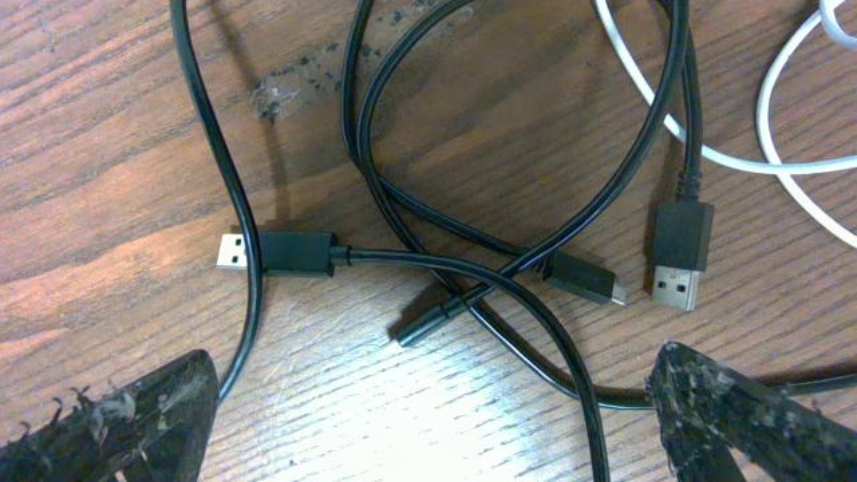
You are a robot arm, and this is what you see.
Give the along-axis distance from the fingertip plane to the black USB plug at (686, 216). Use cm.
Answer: 5.3 cm
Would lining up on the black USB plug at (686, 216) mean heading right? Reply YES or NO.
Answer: YES
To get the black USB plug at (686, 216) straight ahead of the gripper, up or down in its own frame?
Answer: up
